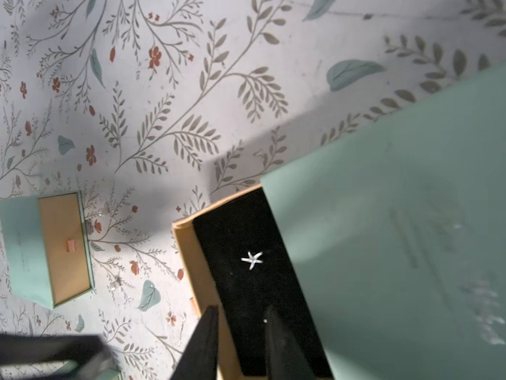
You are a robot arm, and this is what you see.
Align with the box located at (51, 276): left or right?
Left!
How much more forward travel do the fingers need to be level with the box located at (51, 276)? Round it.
9 cm along the approach axis.
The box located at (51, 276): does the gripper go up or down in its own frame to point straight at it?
The gripper should go down.
